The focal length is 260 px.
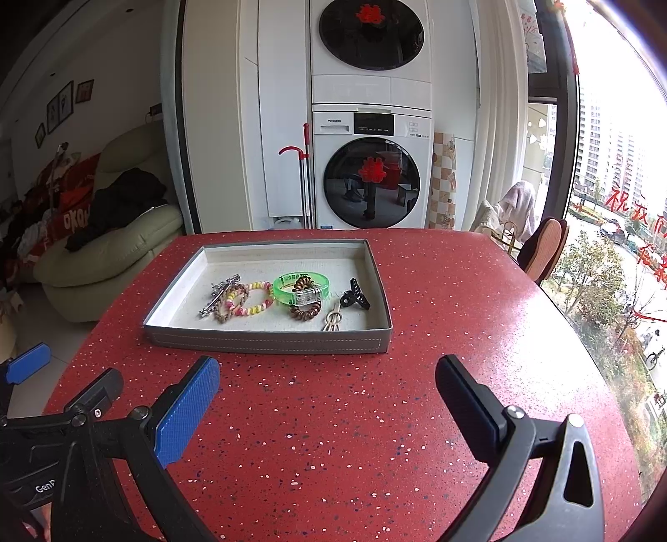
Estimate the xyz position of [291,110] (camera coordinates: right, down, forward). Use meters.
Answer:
(-0.170, -0.854, 1.039)

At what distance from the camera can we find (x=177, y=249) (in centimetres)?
50.6

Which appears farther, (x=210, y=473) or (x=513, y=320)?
(x=513, y=320)

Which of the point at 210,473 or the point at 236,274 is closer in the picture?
the point at 210,473

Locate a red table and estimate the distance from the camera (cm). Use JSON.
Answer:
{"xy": [437, 292], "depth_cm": 35.4}

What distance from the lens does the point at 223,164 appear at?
36.27 inches

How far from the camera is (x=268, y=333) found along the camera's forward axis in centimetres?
24.7

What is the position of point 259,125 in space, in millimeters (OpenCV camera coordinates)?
(-339, -801, 1082)

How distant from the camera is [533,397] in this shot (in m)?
0.190

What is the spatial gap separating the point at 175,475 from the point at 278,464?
0.315 ft

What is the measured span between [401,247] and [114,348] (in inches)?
20.37

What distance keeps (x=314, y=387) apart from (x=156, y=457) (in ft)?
0.668

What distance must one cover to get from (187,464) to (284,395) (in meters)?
0.117

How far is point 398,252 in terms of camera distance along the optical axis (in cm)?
45.6

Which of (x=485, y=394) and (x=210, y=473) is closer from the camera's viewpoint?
(x=485, y=394)

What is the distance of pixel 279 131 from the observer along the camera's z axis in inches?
43.50

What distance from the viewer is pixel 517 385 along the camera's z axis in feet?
0.682

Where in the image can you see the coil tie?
(307, 311)

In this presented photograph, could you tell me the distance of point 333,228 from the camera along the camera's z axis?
1363 mm

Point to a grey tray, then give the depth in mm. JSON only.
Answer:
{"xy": [266, 344], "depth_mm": 257}
